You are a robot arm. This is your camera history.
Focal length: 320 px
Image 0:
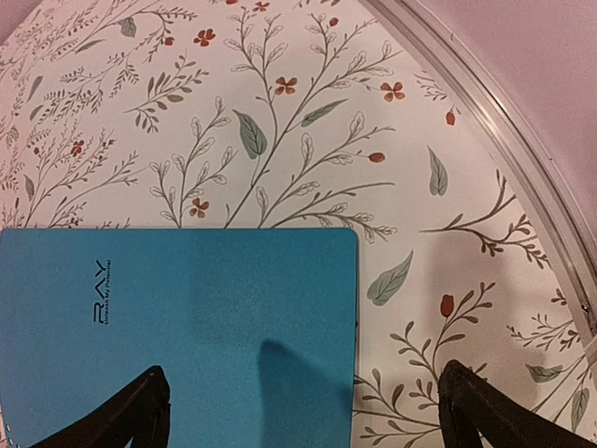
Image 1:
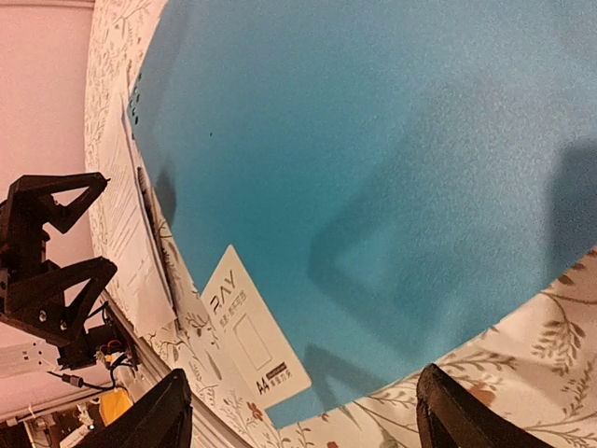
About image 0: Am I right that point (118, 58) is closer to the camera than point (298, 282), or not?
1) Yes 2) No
2
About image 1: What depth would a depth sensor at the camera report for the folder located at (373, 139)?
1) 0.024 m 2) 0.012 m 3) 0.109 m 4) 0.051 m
3
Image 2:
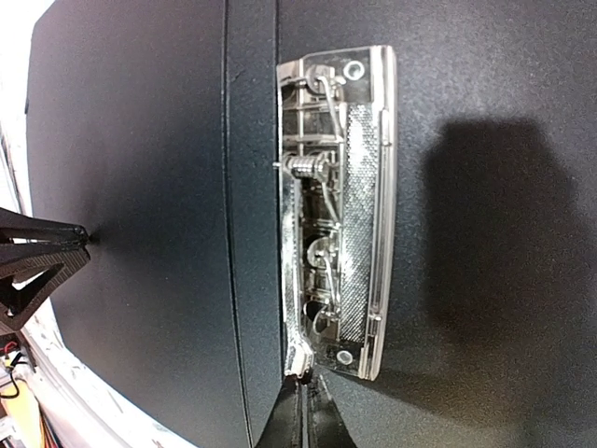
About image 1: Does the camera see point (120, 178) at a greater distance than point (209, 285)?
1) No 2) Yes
2
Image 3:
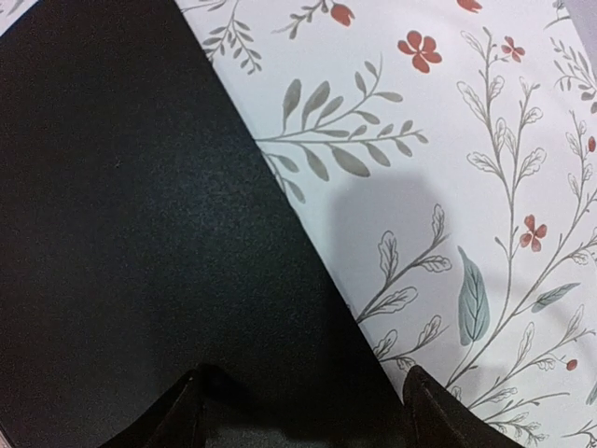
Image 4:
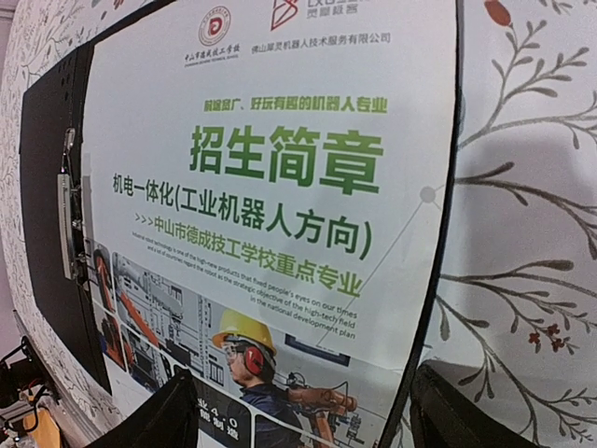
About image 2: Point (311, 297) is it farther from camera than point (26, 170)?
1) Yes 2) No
2
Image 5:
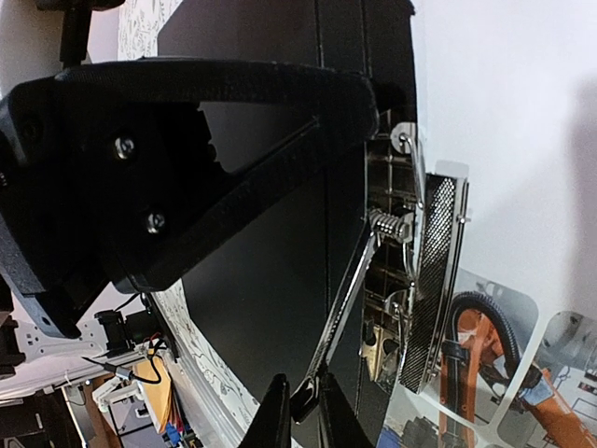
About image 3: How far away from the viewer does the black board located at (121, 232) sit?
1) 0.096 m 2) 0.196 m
1
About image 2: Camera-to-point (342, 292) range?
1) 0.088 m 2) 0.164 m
1
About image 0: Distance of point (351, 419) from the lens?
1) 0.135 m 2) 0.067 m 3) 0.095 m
1
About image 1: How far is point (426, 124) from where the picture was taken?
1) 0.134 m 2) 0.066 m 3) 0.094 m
3
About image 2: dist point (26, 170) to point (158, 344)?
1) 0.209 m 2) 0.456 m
1
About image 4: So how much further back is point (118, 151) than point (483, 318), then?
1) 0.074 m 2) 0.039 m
1
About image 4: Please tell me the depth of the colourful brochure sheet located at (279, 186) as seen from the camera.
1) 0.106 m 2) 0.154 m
1
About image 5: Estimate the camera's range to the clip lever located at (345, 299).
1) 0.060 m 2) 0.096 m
2
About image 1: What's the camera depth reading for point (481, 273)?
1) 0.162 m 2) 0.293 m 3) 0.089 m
3
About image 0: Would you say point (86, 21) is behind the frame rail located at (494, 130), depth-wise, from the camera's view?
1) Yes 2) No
1
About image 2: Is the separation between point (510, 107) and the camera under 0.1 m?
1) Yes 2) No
1
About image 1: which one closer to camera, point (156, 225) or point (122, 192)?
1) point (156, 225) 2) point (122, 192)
1
